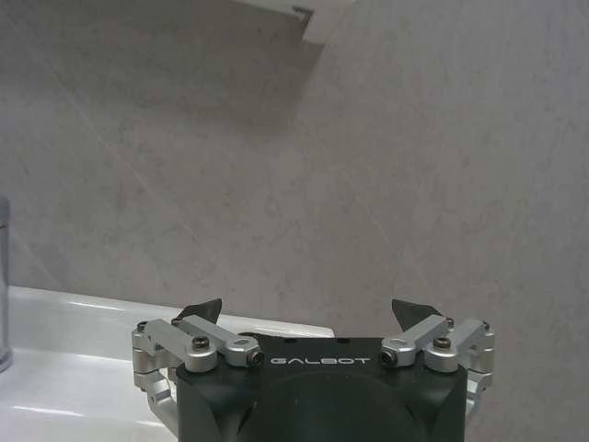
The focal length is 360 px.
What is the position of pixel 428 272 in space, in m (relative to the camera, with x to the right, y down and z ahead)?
(0.193, 0.068, 0.500)

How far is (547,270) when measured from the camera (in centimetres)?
51.9

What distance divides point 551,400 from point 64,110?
0.798 metres

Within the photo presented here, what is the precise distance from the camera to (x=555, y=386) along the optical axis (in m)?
0.555

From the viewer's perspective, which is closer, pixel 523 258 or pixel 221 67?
pixel 221 67

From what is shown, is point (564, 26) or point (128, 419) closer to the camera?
point (128, 419)

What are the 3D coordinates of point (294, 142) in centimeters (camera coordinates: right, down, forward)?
(0.5, -10.1, 44.7)

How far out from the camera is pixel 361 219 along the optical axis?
47.5cm

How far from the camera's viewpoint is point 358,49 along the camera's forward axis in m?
0.435

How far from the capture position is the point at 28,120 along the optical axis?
408 mm

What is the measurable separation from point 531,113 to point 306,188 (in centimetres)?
31.9

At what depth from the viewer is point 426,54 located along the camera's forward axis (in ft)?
1.462

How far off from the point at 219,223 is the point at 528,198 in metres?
0.425

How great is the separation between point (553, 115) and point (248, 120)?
0.408 metres

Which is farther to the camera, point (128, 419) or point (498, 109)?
point (498, 109)

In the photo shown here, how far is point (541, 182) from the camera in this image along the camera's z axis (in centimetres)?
49.4

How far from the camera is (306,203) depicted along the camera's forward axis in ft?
1.519
